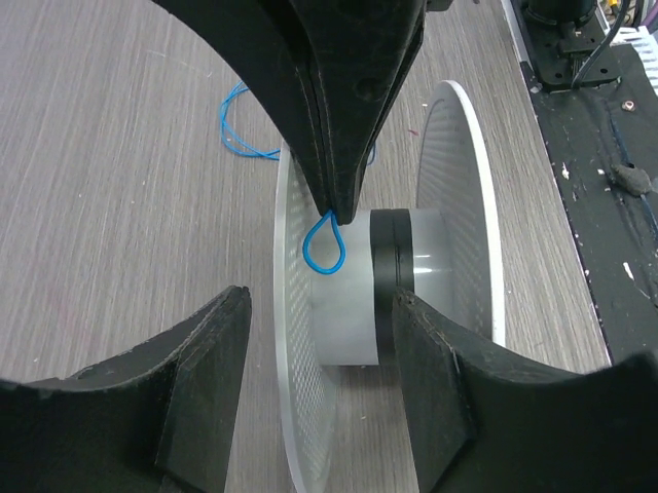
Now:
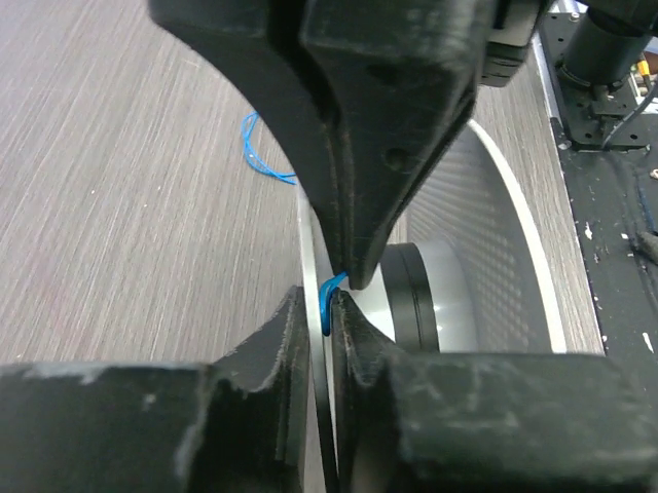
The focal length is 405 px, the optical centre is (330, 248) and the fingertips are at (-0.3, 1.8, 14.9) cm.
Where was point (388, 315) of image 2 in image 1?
[370, 269]
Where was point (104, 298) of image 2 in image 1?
[107, 295]
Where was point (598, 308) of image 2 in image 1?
[579, 244]
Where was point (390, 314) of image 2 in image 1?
[372, 268]
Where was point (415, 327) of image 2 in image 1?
[394, 278]
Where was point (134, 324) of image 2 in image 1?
[138, 315]
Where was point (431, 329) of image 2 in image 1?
[408, 278]
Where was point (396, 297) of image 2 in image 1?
[379, 254]
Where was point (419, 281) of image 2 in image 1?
[404, 239]
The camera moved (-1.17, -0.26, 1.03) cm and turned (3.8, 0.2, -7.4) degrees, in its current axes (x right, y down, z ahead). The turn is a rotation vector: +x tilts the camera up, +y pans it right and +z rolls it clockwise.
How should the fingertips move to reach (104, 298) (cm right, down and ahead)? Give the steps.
Same point in image 1: (107, 295)
Lens distortion: small
Without the rotation = (107, 295) rotated by (-3.8, -0.2, 7.4) degrees = (97, 293)
Shift in x = 97 - 104 = -7 px, too small to triangulate
Depth by eye ≈ 32.6 cm
Right of the camera ≈ -18.4 cm
Down from the camera ≈ 4.0 cm
From the fingertips = (right, down, depth) - fingertips = (-18.4, 4.0, 32.6) - (-0.3, 1.8, 14.9) = (-18.1, 2.2, 17.7) cm
Between the fingers? no
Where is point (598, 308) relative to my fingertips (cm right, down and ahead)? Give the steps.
Same point in image 1: (579, 244)
Lens distortion: small, but the point shifts too little to triangulate reliably
Depth by eye ≈ 30.4 cm
Right of the camera ≈ 20.5 cm
Down from the camera ≈ 4.6 cm
From the fingertips = (right, down, depth) - fingertips = (20.5, 4.6, 30.4) - (-0.3, 1.8, 14.9) = (20.8, 2.8, 15.5) cm
Between the fingers? no
